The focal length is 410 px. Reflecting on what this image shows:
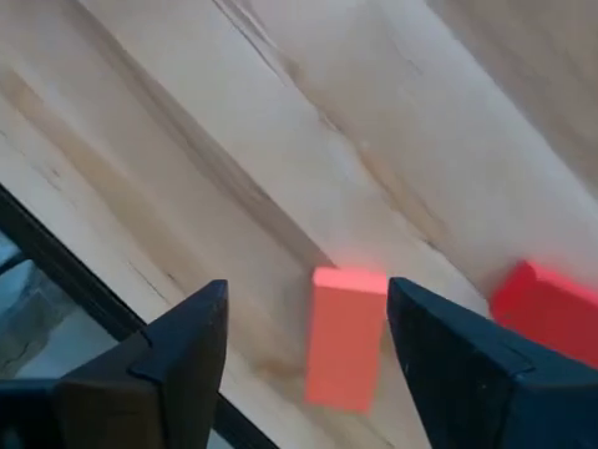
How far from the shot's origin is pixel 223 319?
0.304 feet

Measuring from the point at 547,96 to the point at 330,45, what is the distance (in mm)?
76

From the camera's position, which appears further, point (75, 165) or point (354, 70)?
point (75, 165)

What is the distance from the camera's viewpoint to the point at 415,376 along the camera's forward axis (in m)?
0.091

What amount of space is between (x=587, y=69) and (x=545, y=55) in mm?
14

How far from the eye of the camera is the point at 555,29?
13.5 cm

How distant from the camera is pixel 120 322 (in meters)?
0.200

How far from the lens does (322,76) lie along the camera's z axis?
14.9cm

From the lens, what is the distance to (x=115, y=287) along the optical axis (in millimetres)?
195

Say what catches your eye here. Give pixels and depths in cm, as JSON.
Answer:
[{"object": "orange bar", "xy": [346, 336], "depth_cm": 17.0}, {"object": "red block", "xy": [572, 319], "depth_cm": 15.8}]

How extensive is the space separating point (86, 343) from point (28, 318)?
3.5 centimetres

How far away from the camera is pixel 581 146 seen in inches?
5.76

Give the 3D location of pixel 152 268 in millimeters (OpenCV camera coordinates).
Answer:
(-69, 21, 188)

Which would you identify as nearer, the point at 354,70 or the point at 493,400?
the point at 493,400

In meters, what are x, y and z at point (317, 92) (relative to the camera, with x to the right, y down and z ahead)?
(0.006, -0.049, 0.151)

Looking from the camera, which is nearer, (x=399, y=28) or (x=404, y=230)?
(x=399, y=28)

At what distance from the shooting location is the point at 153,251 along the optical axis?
0.184 meters

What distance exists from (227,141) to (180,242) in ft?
0.171
